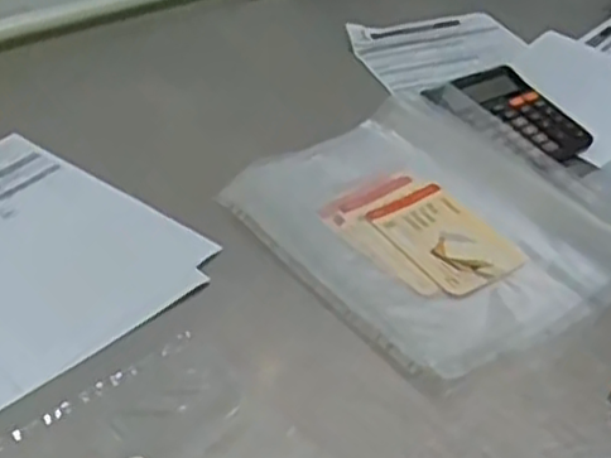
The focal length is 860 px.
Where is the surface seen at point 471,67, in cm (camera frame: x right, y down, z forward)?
(20.3, -19.8, 104.4)

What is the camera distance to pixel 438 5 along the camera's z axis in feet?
4.435

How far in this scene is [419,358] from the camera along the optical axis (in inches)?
25.62

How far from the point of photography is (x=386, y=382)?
63.4cm

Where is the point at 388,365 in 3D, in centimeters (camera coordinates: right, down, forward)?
(6.3, 10.3, 64.7)

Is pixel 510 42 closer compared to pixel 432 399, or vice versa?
pixel 432 399

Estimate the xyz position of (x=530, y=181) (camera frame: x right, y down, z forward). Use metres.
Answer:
(0.214, -0.046, 0.808)

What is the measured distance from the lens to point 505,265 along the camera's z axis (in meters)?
0.739

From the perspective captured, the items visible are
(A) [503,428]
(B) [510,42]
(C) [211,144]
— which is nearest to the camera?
(A) [503,428]

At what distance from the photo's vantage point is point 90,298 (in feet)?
2.378

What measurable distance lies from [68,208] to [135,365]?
0.699 feet

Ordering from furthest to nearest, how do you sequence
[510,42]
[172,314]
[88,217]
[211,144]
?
[211,144] → [510,42] → [88,217] → [172,314]

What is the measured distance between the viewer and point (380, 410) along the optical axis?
61.6 centimetres

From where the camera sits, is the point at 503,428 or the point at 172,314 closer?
the point at 503,428

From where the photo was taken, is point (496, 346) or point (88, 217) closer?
point (496, 346)

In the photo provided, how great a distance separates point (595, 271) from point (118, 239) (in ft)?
1.380

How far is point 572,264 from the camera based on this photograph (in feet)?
2.395

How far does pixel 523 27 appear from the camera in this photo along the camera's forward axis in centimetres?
131.6

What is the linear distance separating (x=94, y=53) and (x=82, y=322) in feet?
2.118

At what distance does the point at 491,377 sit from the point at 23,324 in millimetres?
373

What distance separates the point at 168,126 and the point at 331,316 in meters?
0.641

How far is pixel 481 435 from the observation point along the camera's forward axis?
60.3 centimetres

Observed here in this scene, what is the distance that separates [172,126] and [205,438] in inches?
28.54
